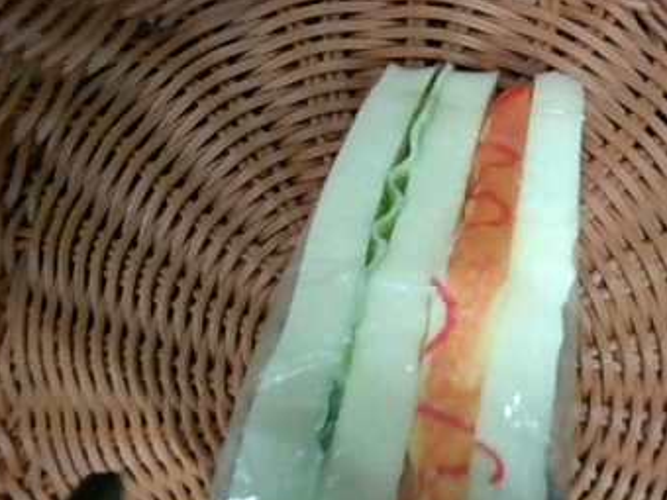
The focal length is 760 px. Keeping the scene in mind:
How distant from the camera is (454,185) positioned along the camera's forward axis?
0.146 meters

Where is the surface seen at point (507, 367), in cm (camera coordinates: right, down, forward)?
(2.9, 1.9, 12.5)

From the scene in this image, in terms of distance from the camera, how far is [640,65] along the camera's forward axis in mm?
176

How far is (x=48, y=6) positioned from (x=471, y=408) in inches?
5.11

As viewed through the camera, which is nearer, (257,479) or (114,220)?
(257,479)

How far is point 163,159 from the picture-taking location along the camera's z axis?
19.7 cm

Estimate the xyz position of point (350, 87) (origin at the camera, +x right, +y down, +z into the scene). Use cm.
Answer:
(0.4, -4.1, 18.8)

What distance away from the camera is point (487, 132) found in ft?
0.503

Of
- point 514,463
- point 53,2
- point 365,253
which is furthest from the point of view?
point 53,2

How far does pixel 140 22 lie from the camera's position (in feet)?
0.622

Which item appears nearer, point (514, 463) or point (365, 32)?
point (514, 463)

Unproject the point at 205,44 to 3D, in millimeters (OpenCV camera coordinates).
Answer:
(-31, -51, 189)

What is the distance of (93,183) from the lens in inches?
7.90

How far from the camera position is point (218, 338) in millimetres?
204

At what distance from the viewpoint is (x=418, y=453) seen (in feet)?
0.398

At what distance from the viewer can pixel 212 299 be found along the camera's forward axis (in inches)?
8.10

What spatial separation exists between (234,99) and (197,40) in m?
0.017

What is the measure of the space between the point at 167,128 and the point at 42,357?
70 millimetres

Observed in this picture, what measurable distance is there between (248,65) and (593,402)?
0.125m

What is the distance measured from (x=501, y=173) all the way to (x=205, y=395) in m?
0.105

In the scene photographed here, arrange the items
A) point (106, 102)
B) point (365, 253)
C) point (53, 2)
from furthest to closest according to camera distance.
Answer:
point (106, 102), point (53, 2), point (365, 253)

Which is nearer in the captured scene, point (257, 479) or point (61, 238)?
point (257, 479)

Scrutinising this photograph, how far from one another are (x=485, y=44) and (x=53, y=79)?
0.346ft
